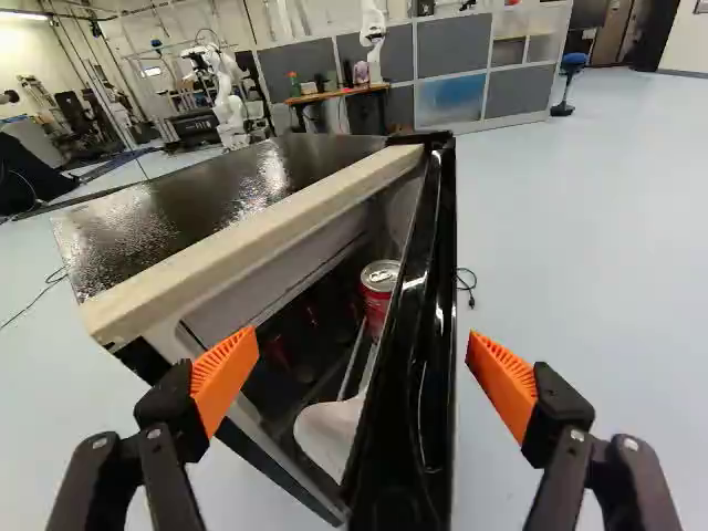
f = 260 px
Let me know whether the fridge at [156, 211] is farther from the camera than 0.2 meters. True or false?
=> True.
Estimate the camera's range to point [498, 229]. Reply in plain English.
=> The camera is 1.65 meters from point [498, 229].
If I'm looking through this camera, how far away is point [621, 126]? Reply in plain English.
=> About 2.91 meters from the camera.
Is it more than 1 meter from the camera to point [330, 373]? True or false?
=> False.
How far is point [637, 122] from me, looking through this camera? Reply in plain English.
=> 2.97 meters.
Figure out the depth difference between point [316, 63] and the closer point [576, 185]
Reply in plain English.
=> 0.71 meters more distance.
